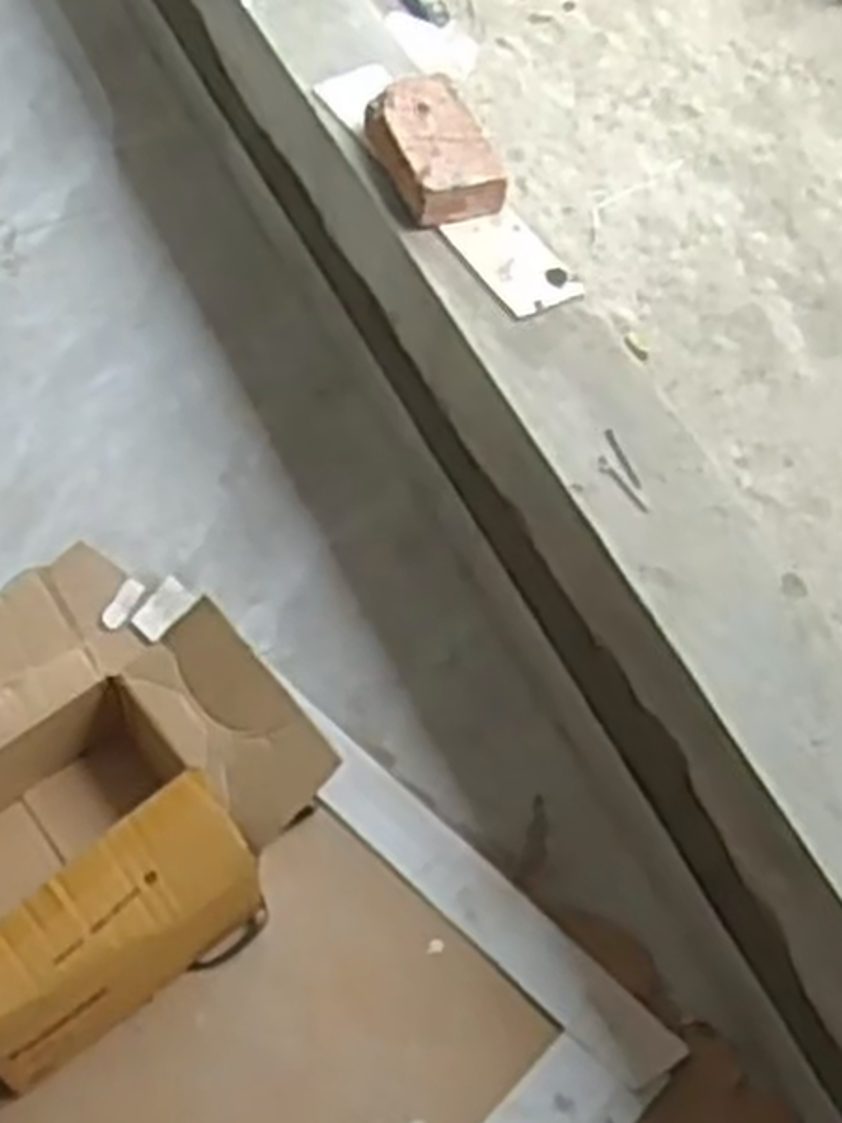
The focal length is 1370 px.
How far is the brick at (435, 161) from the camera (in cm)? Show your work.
Opposite edges: (393, 81), (476, 218)
Physical span ~ 18.3 cm
Span in the image = sqrt((476 - 393)**2 + (218 - 81)**2) = 160 px
Distance from the camera = focal length * physical span / span in the image = 1370 * 18.3 / 160 = 156.7 cm
